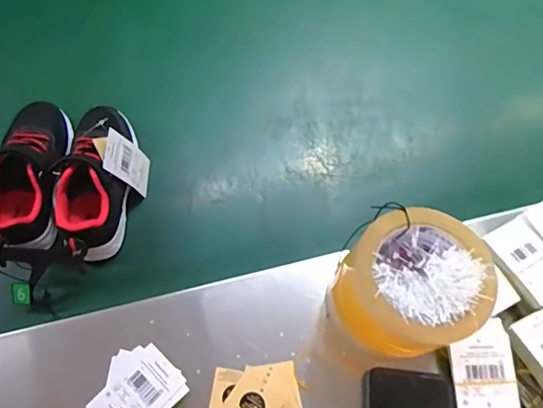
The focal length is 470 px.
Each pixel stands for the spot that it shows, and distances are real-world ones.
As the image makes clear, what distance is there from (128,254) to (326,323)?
226 millimetres

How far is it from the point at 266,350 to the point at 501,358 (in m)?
0.205

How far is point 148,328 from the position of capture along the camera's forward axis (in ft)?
1.490

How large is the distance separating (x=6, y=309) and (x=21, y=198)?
0.123m

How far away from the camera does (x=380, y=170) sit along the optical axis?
573mm

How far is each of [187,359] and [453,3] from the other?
58.2cm

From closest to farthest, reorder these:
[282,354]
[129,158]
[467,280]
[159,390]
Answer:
1. [467,280]
2. [159,390]
3. [282,354]
4. [129,158]

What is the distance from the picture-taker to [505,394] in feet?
1.398

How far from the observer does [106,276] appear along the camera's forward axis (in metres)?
0.493

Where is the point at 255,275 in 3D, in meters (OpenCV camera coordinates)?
(-0.017, 0.074, 0.482)

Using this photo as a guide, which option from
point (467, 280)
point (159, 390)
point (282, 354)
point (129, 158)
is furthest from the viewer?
point (129, 158)

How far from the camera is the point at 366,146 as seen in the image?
57.7 cm

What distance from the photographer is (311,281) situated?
0.478 m

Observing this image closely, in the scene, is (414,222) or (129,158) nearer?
(414,222)

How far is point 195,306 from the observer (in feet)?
1.524

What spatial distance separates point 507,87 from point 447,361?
0.428 m

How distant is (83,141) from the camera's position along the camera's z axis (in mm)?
495

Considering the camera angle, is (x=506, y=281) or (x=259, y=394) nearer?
(x=259, y=394)

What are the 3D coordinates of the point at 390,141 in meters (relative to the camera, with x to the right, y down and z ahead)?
(0.140, -0.074, 0.584)

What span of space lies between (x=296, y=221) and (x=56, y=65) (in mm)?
406

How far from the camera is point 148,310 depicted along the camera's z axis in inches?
18.20

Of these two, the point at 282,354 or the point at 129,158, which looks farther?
the point at 129,158

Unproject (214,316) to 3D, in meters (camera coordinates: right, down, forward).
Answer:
(-0.057, 0.111, 0.462)
